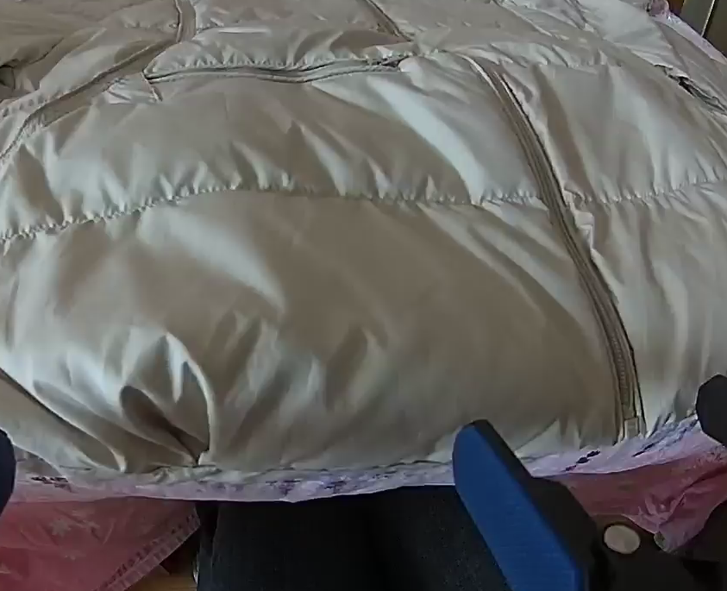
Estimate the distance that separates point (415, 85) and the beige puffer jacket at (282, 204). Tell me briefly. As the crow flies, point (415, 85) to the beige puffer jacket at (282, 204) is 103 millimetres.
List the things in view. In view are a beige puffer garment with zippers, patterned pink and purple-white fabric, dark fabric that looks like someone's trousers, and parts of a blue and black gripper.
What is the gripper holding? The gripper doesn't appear to be holding anything.
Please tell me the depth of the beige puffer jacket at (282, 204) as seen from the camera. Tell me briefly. From the lens, the beige puffer jacket at (282, 204) is about 161 millimetres away.
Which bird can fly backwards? Hummingbirds can fly backwards.
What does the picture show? A shiny beige quilted garment with zippers is spread out over patterned pink and purple-white fabric, with a blue and black gripper at the bottom edge.
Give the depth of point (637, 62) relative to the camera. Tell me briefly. The distance between the lens and point (637, 62) is 327 millimetres.
